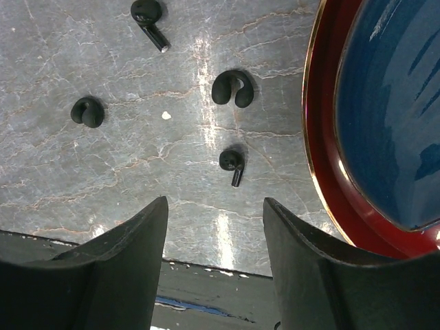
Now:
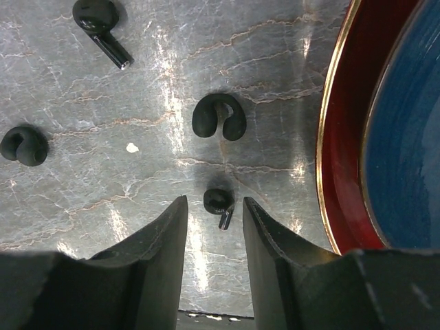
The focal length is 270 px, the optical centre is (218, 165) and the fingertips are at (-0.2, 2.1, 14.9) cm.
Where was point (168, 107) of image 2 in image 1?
[194, 82]
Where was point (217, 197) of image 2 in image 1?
[230, 157]
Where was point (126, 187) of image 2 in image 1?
[160, 148]
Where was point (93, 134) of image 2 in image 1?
[137, 104]
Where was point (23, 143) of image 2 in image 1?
[87, 109]
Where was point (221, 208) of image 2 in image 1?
[232, 165]
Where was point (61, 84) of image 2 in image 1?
[117, 65]
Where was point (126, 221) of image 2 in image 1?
[158, 179]
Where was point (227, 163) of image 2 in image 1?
[239, 129]
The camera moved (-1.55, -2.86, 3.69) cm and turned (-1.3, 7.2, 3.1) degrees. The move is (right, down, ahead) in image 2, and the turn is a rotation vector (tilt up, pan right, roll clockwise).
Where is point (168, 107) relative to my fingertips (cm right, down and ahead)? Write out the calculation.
Same point in image 1: (194, 82)
Lens distortion: small
Without the rotation = (194, 82) rotated by (1.3, -7.2, -3.1) degrees = (154, 76)
Disparity in y = 76 - 107 = -31 px
Pixels from centre = 76 - 165 = -89 px
Depth = (focal length × move down - pixels from centre × move ahead) / disparity = (270 × (-2.86) - (-89) × 3.69) / (-31) = (-772.2 - (-328.41)) / (-31) = -443.79 / (-31) = 14.3 cm
Right of the camera = (x - centre x) × depth / focal length = (168 - 218) × 14.3 / 270 = -2.6 cm
Down from the camera = (y - centre y) × depth / focal length = (107 - 165) × 14.3 / 270 = -3.1 cm
Offset = (right, down, depth) - fingertips = (-2.6, -3.1, 14.3) - (-0.2, 2.1, 14.9) = (-2.4, -5.2, -0.6) cm
Would the fingertips close on that exact spot? no
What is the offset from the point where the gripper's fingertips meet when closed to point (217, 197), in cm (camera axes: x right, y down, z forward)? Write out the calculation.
Same point in image 1: (230, 157)
Lens distortion: small
Without the rotation = (230, 157) rotated by (1.3, -7.2, -3.1) degrees = (195, 151)
Disparity in y = 151 - 197 = -46 px
Pixels from centre = 151 - 165 = -14 px
Depth = (focal length × move down - pixels from centre × move ahead) / disparity = (270 × (-2.86) - (-14) × 3.69) / (-46) = (-772.2 - (-51.66)) / (-46) = -720.54 / (-46) = 15.7 cm
Right of the camera = (x - centre x) × depth / focal length = (217 - 218) × 15.7 / 270 = -0.1 cm
Down from the camera = (y - centre y) × depth / focal length = (197 - 165) × 15.7 / 270 = 1.9 cm
Offset = (right, down, depth) - fingertips = (-0.1, 1.9, 15.7) - (-0.2, 2.1, 14.9) = (0.1, -0.2, 0.8) cm
Would the fingertips close on that exact spot? maybe
